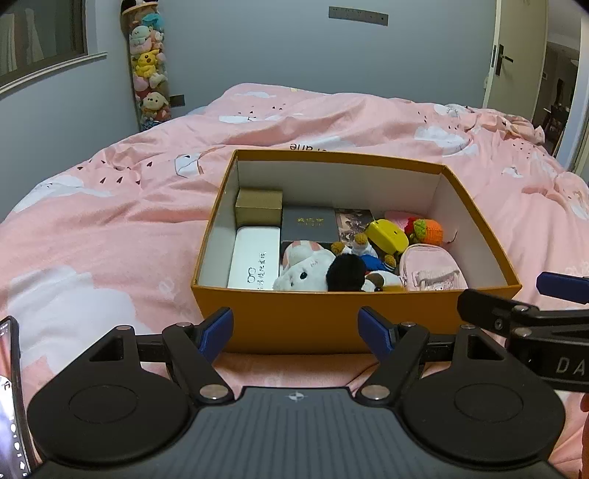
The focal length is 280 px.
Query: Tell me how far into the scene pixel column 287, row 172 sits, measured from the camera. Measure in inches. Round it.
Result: 13 in
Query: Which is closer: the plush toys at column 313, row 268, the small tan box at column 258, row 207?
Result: the plush toys
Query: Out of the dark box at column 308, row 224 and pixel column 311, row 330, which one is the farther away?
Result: the dark box at column 308, row 224
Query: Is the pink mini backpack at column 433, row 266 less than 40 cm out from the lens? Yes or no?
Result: yes
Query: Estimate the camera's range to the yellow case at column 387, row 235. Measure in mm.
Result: 283 mm
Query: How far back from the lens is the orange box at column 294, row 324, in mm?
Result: 197 mm
